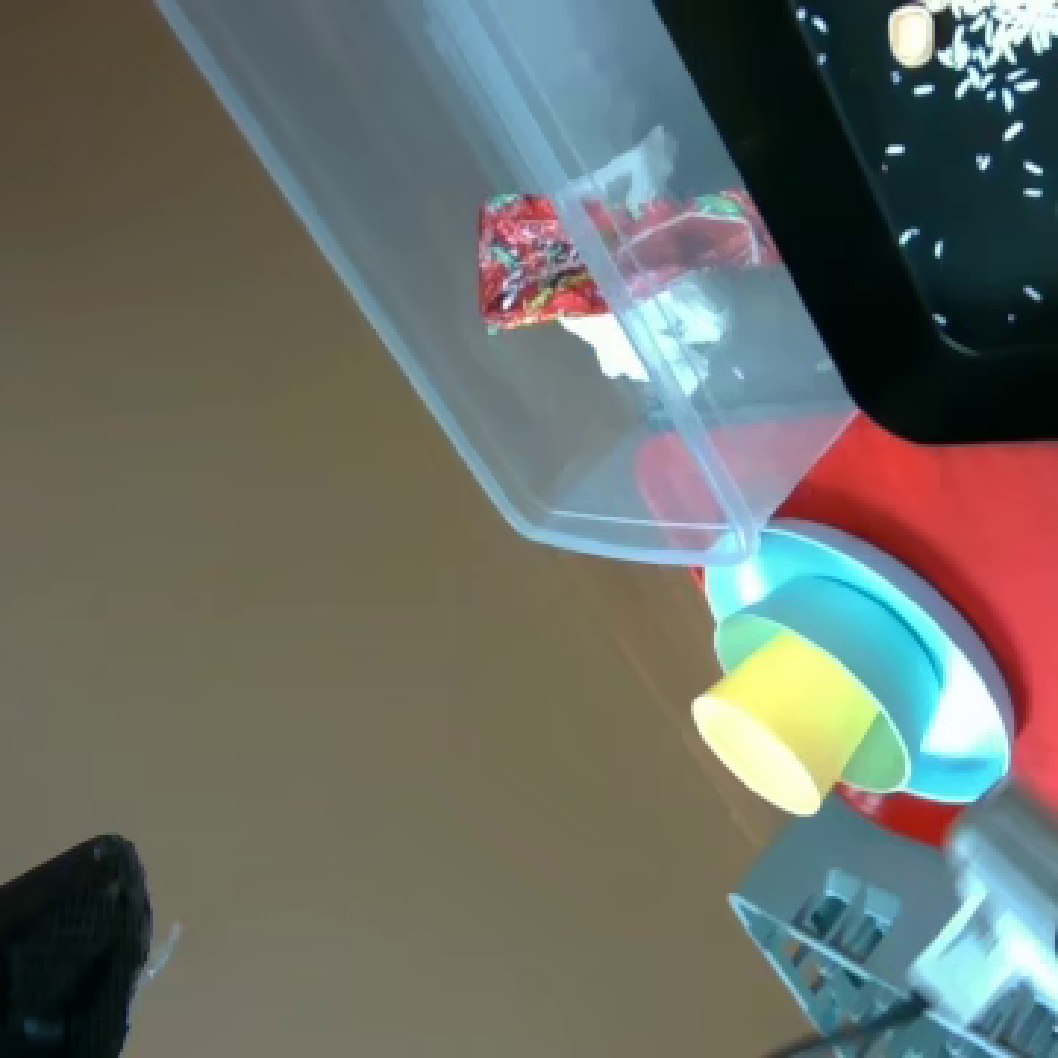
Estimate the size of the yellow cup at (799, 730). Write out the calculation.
Actual size ≈ 6.7 cm
Opposite edges: (736, 667), (840, 771)
Apparent size = sqrt((840 - 736)^2 + (771 - 667)^2) = 147 px
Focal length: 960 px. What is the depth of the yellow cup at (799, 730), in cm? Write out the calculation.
Depth = focal length * actual size / apparent size = 960 * 6.7 / 147 = 43.8 cm
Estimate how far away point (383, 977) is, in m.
0.684
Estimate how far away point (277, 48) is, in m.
0.390
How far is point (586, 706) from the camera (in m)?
0.766
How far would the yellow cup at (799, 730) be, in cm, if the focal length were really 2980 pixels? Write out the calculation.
Depth = focal length * actual size / apparent size = 2980 * 6.7 / 147 = 135.8 cm
